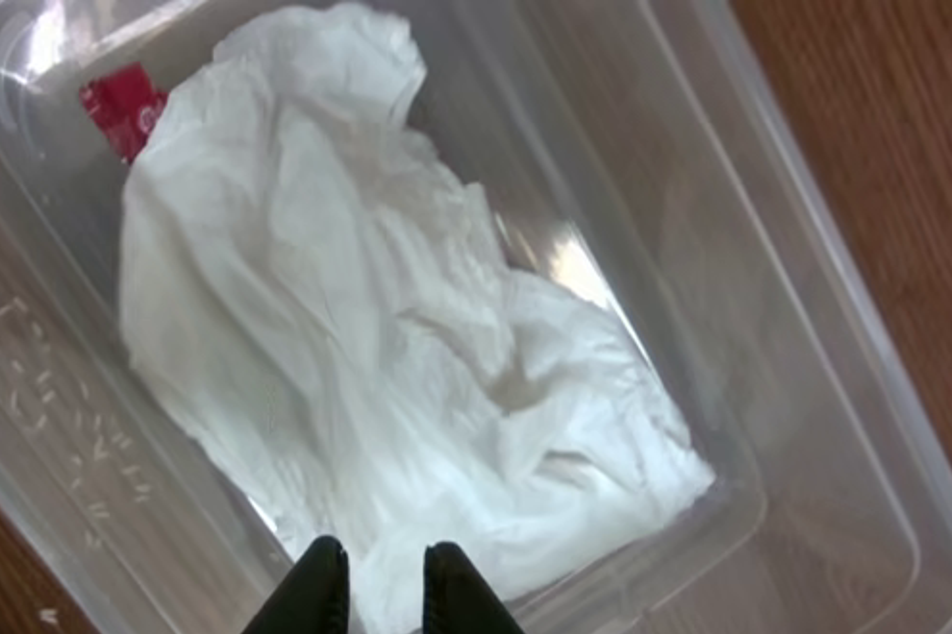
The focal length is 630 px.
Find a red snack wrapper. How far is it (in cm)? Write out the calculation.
Pixel: (124, 102)
Edges: (106, 77), (149, 136)
Apparent size = √((149 - 106)² + (136 - 77)²) = 73 px
True size ≈ 2.1 cm
Depth = focal length × true size / apparent size = 630 × 2.1 / 73 = 18.1 cm
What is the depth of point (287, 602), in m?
0.071
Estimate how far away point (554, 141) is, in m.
0.233
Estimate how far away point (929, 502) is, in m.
0.272
